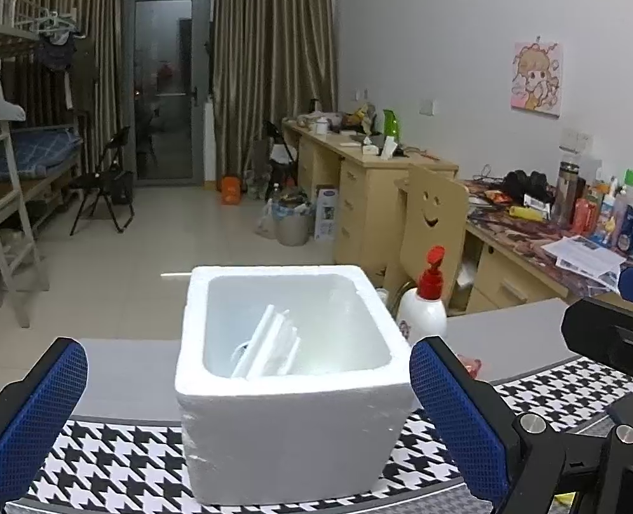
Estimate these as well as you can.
<question>Checking: how far is the spot at (47, 23) from my camera right now? (Unit: meters) A rough figure will do.</question>
<answer>2.1m.</answer>
<question>How far is the spot at (125, 58) from me, looking through this camera? (Unit: meters) A rough figure will do.</question>
<answer>3.1m.</answer>
<question>Is it more than 0.35m from the camera to the white foam box at (289, 394)? Reply YES or NO.</question>
<answer>NO.</answer>
<question>How far is the spot at (485, 300) from me, looking through this camera? (Unit: meters) A rough figure will do.</question>
<answer>1.1m.</answer>
<question>What's the distance from my viewpoint to the spot at (378, 159)? (Unit: meters) A rough figure will do.</question>
<answer>1.9m.</answer>
